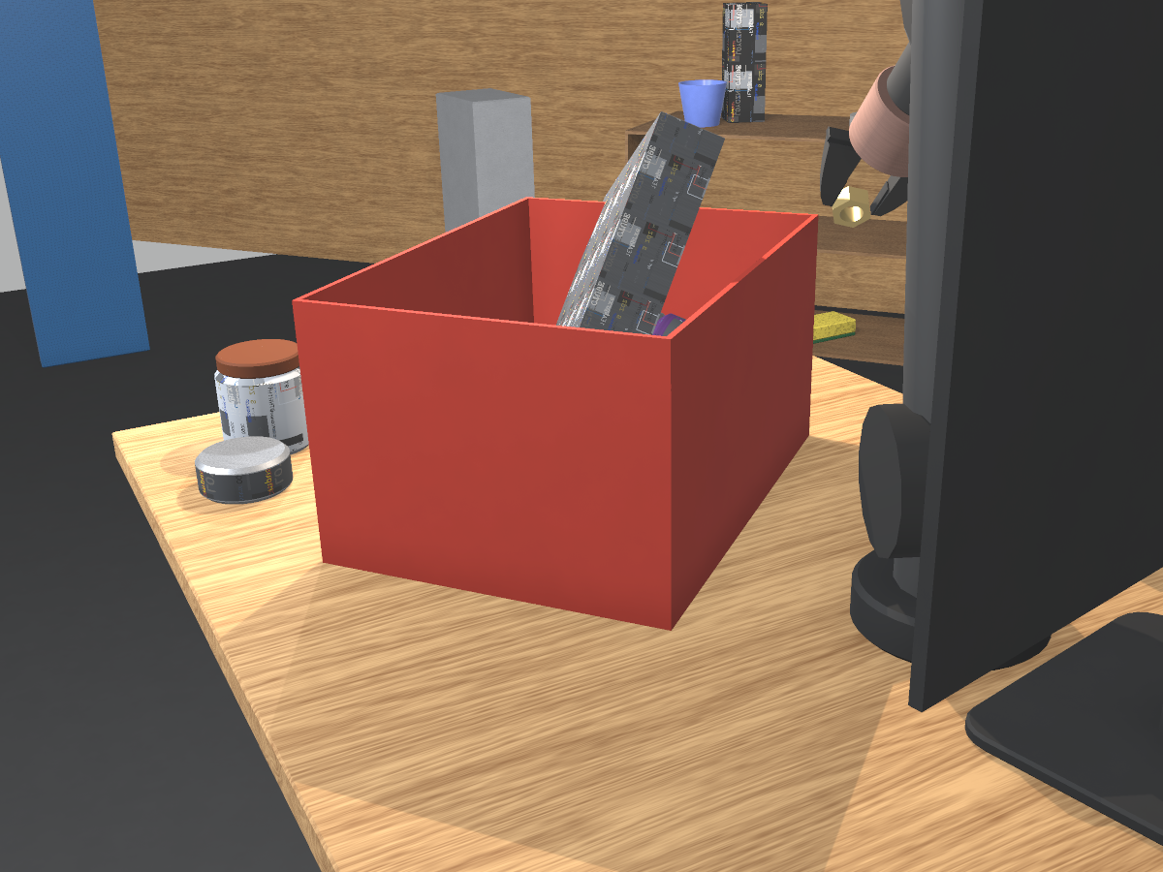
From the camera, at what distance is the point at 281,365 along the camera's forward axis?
3.952 ft

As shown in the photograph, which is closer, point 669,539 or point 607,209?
point 669,539

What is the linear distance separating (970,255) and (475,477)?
49.7 cm

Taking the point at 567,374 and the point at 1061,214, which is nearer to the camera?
the point at 1061,214

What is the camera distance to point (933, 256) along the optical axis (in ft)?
2.652

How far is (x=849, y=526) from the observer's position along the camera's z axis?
1.060m

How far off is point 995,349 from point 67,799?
1957 mm

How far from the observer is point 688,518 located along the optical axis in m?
0.916

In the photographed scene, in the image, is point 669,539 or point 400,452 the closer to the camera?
point 669,539

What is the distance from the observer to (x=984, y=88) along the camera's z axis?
1.584 ft

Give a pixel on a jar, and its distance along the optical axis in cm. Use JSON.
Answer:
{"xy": [262, 391], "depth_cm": 120.0}

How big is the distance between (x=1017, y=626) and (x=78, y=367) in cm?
405.1

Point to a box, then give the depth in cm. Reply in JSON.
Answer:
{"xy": [643, 230], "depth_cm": 100.5}

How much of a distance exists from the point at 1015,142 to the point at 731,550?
563 mm

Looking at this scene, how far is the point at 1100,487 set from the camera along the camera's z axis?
63.3cm

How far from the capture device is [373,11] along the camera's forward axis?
4.978 meters

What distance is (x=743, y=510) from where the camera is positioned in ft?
3.463

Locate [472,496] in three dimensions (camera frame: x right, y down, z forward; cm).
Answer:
(-8.1, 4.5, 94.1)

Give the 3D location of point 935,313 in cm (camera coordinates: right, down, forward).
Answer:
(22.8, -7.9, 81.4)
